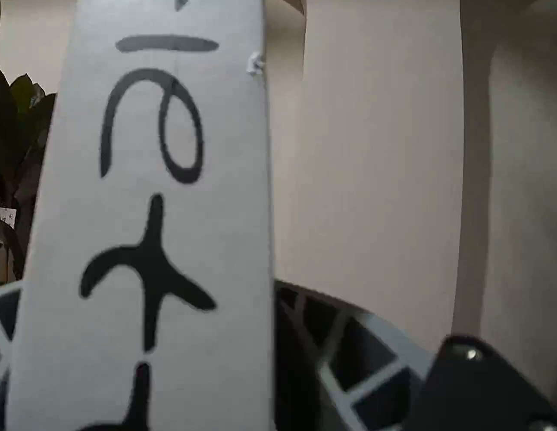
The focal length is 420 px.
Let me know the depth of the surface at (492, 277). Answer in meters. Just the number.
1.528
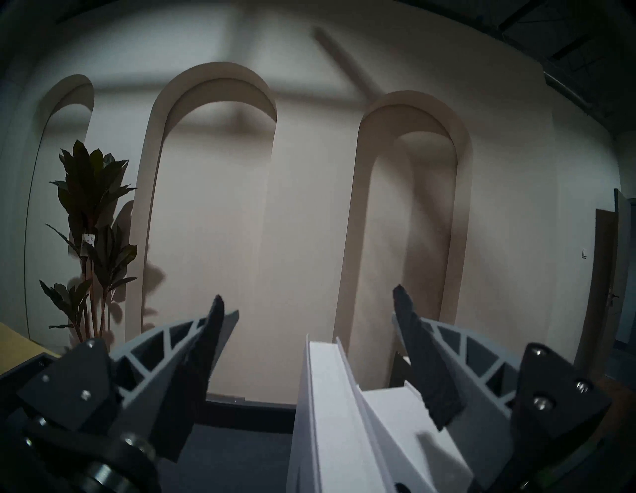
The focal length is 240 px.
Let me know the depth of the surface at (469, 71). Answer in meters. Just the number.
1.456
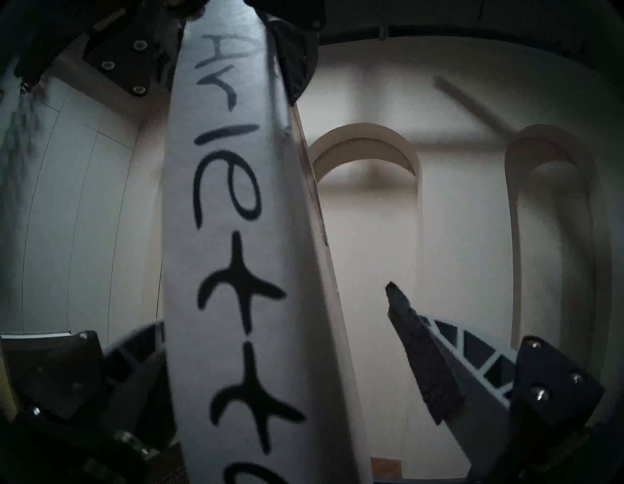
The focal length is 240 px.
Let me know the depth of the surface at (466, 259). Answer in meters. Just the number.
1.222
